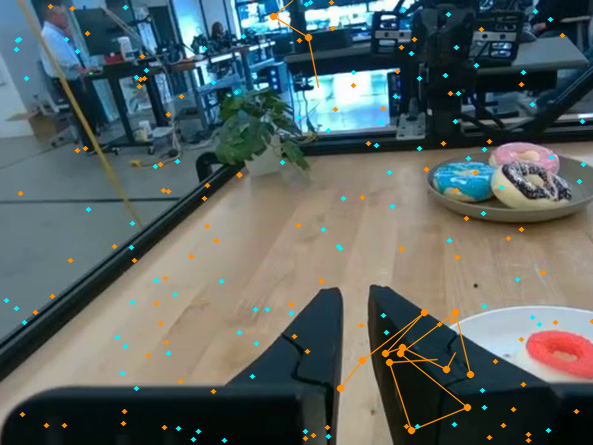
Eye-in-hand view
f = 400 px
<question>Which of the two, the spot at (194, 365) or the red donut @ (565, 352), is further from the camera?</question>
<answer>the spot at (194, 365)</answer>
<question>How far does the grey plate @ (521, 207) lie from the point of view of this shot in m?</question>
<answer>0.41 metres</answer>
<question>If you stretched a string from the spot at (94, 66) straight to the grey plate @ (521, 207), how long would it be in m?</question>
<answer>3.99 metres</answer>
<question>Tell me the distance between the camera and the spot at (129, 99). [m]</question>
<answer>3.73 metres</answer>
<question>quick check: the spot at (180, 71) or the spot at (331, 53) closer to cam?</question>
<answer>the spot at (331, 53)</answer>
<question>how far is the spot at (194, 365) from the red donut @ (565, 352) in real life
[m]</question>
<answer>0.26 metres</answer>
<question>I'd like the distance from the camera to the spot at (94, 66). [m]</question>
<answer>3.58 metres</answer>
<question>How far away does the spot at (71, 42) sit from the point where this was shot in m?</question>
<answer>3.50 metres</answer>
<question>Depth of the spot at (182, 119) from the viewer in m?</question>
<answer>3.89 metres</answer>
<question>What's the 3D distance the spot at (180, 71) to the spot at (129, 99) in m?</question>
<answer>0.55 metres</answer>
